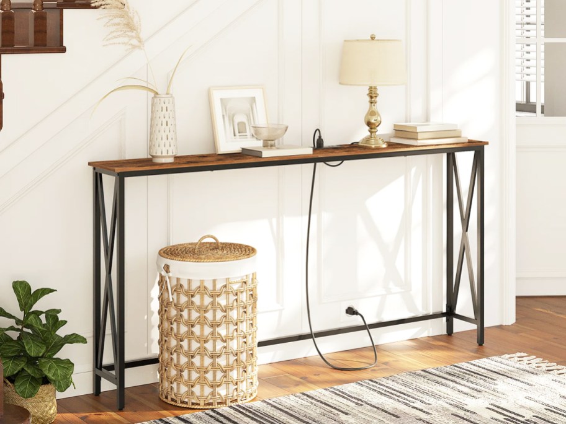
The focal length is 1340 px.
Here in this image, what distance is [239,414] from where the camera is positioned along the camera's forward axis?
5.35 m

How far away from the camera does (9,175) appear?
536 cm

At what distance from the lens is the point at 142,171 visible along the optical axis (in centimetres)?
523

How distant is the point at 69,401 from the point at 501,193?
285 centimetres

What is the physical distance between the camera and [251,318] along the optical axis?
5.65m

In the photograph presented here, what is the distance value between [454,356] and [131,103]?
2066mm

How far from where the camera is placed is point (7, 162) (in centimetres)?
535

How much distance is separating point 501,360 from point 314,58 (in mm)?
1687

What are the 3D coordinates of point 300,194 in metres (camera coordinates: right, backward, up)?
(0.08, -6.42, 0.08)

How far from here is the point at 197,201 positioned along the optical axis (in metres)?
6.00

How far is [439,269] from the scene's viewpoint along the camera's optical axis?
7.11 metres

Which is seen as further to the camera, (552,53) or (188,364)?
(552,53)

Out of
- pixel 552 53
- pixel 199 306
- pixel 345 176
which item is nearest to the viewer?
pixel 199 306

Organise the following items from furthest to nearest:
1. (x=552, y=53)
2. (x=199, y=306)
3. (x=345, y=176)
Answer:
(x=552, y=53) → (x=345, y=176) → (x=199, y=306)

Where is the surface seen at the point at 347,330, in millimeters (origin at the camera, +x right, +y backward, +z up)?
(318, -6634, -589)

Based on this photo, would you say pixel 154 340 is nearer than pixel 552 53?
Yes

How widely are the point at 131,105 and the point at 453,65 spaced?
2.03 m

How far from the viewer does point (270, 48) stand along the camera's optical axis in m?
6.16

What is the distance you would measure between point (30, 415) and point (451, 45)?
328 centimetres

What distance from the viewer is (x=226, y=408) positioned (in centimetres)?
546

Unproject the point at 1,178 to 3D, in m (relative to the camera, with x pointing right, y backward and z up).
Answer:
(-1.12, -5.34, 0.13)

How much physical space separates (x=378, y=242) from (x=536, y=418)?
5.89 ft
